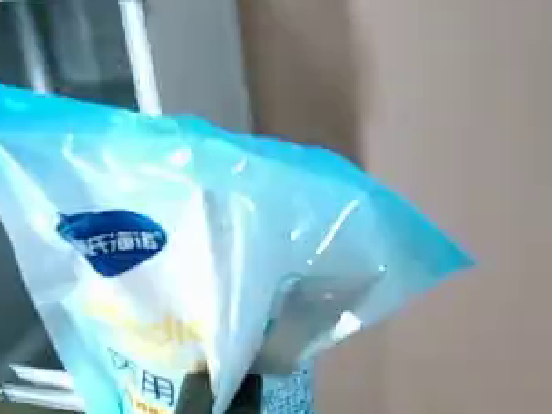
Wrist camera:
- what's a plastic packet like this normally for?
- Holding and protecting a product
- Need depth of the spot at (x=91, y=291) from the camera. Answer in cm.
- Measured from the camera, the spot at (x=91, y=291) is 15.3 cm away.
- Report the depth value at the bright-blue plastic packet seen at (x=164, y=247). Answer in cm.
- The range from the camera to the bright-blue plastic packet seen at (x=164, y=247) is 14.3 cm.
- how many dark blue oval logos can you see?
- Just one
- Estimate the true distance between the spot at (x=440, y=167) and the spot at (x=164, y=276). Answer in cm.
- The spot at (x=440, y=167) and the spot at (x=164, y=276) sit about 29.4 cm from each other.
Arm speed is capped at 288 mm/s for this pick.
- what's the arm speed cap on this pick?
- 288 mm/s
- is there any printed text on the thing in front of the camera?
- Yes, there's printed text on it.
